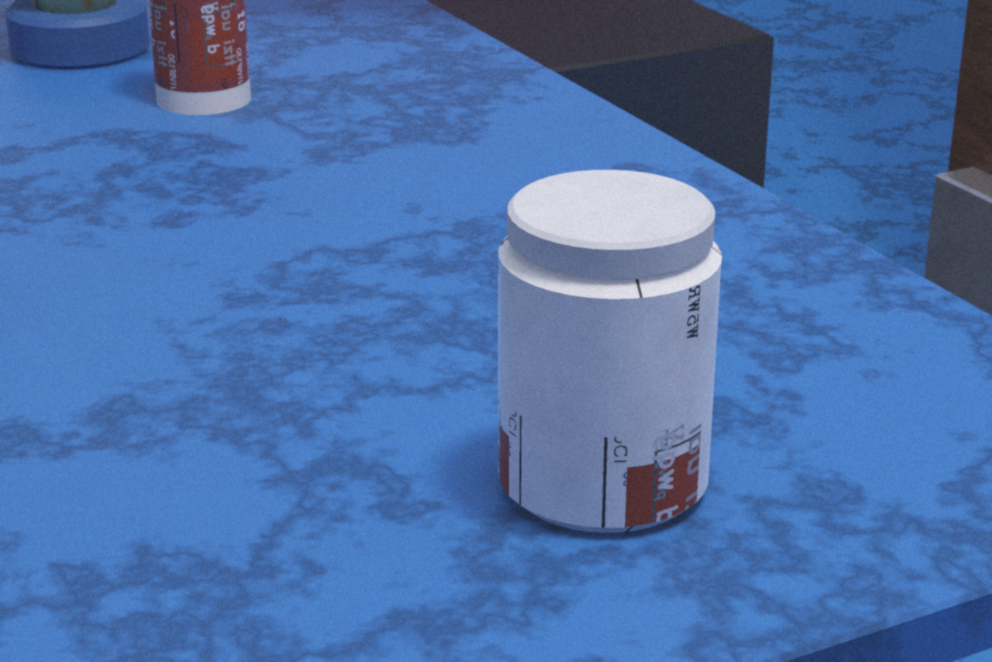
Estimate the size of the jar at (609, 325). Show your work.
Actual span ≈ 14.3 cm
Opposite edges: (609, 170), (609, 532)
Span in the image = 532 - 170 = 362 px
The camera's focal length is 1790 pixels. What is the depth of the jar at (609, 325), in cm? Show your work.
Distance = focal length * actual span / span in the image = 1790 * 14.3 / 362 = 70.7 cm
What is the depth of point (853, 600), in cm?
66.5
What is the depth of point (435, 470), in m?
0.752
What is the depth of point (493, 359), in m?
0.846
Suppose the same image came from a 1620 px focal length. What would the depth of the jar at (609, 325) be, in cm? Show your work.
Distance = focal length * actual span / span in the image = 1620 * 14.3 / 362 = 64.0 cm
